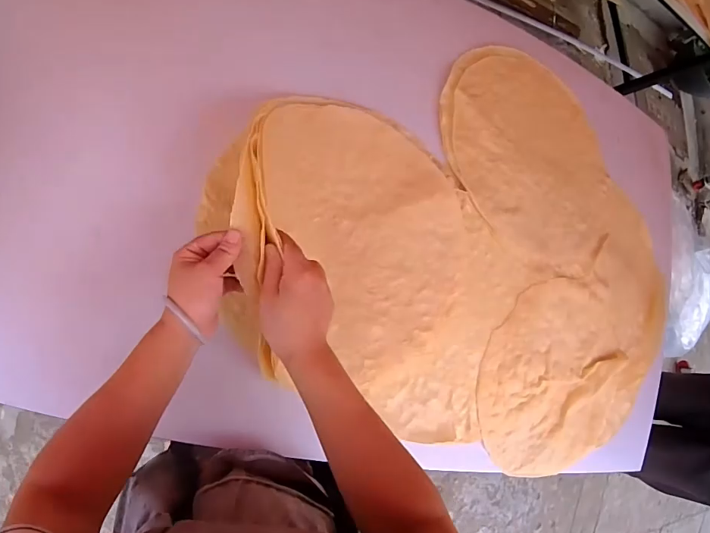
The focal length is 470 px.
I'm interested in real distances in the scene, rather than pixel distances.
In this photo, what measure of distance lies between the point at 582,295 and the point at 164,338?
674mm

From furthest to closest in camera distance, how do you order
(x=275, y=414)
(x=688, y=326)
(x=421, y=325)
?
(x=688, y=326) → (x=421, y=325) → (x=275, y=414)

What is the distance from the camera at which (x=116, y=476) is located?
0.329 m

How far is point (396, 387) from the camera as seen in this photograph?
61.7cm

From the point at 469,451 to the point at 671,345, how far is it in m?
1.081

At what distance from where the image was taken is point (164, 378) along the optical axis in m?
0.381

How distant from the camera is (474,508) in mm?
1512

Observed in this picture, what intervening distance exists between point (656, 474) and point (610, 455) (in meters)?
0.656

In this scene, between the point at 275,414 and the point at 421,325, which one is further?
the point at 421,325

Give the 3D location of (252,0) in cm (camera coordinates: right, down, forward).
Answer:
(-13.8, -41.0, 61.9)

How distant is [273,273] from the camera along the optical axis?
44.4 centimetres

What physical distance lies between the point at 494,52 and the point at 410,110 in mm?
232

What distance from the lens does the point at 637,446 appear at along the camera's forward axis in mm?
819

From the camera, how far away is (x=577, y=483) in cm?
169.5

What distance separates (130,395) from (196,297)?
108 mm

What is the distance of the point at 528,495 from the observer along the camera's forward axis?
158.4cm

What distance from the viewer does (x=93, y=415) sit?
32.2cm

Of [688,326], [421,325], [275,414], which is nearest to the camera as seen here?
[275,414]

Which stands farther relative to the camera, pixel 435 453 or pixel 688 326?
pixel 688 326

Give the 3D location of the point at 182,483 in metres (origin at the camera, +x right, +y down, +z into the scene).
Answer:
(-0.192, 0.246, 0.465)

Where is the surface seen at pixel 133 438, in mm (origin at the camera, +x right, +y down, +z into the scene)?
(-187, 146, 347)

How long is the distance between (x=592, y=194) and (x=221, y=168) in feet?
2.161
